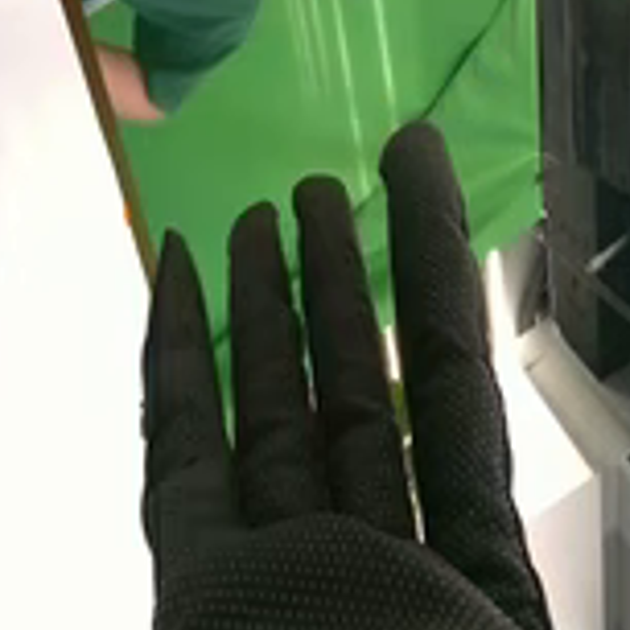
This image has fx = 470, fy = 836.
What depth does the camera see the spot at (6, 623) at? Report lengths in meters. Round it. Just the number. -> 0.2
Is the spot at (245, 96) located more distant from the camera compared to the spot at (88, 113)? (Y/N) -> Y
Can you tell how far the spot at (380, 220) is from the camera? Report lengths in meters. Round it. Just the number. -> 1.4
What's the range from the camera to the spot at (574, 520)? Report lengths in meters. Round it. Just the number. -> 2.4
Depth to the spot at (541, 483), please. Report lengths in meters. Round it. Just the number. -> 2.4
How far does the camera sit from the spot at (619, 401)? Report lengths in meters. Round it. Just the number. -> 2.6
